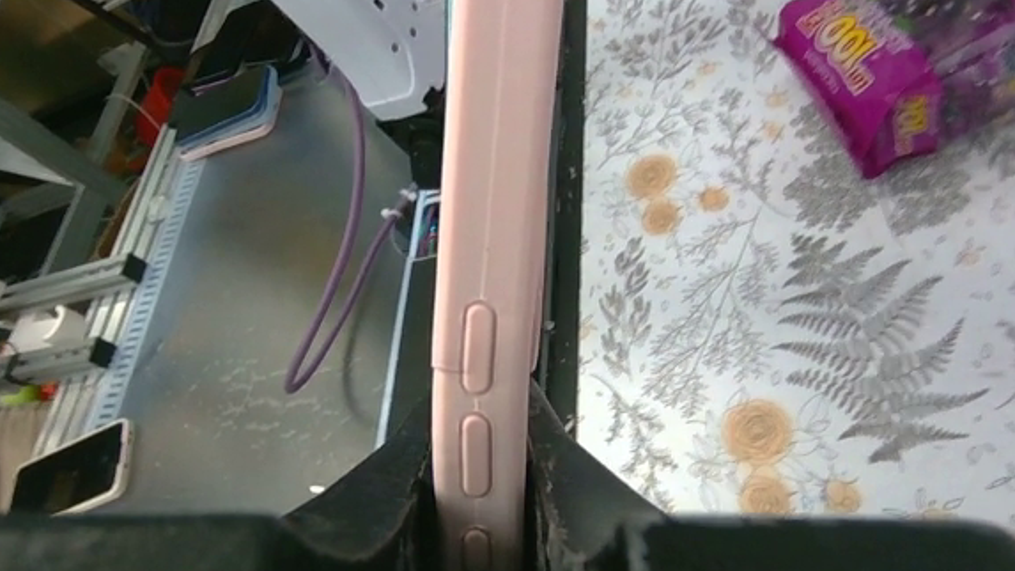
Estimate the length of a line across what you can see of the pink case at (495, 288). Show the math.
Actual size: about 1.2 cm
Opposite edges: (436, 284), (540, 291)
Size in the image = sqrt((540 - 436)^2 + (291 - 284)^2) = 104 px
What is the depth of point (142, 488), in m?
0.635
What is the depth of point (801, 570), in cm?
3.2
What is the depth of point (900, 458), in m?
0.372
